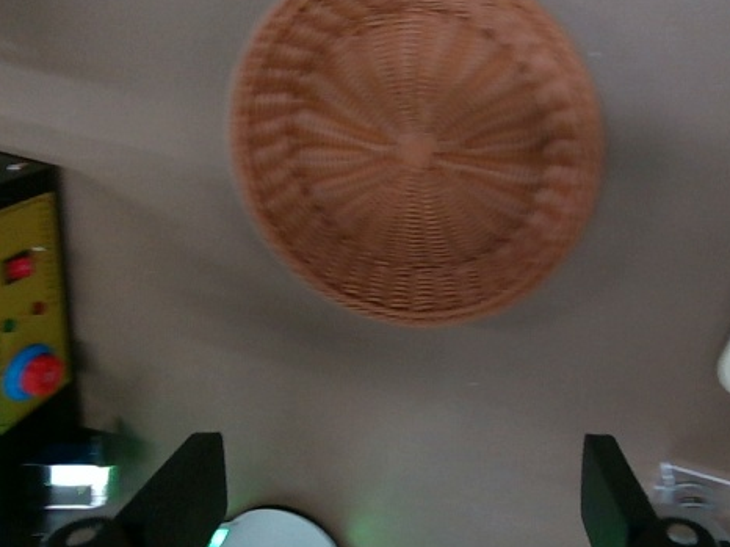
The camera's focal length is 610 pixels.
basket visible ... Yes.
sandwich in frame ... No.
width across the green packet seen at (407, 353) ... Not in this picture.
